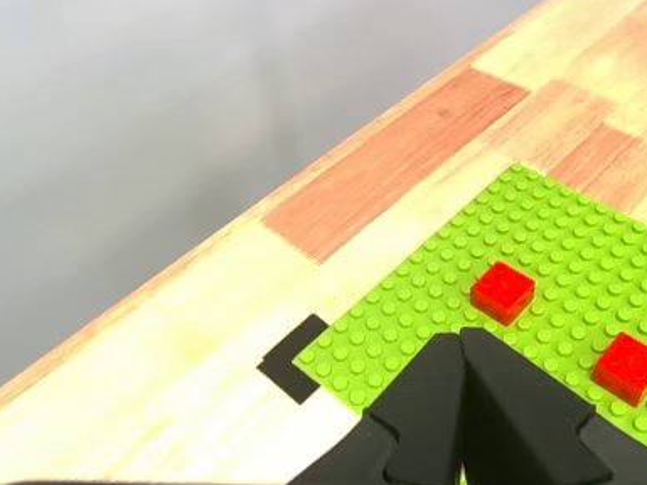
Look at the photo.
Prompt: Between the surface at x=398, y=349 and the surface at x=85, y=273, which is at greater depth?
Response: Farther: the surface at x=85, y=273

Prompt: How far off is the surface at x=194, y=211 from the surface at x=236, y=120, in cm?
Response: Somewhere around 18.5 centimetres.

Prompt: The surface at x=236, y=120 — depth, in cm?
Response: I'd estimate 121.0 centimetres.

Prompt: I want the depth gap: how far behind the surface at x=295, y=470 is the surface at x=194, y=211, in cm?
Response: 84.9 centimetres.

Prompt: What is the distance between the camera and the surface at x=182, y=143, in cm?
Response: Somewhere near 115.6 centimetres.

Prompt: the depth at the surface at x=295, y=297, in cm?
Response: I'd say 49.2 centimetres.

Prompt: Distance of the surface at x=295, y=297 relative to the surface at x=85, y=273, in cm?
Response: Roughly 76.1 centimetres in a straight line.

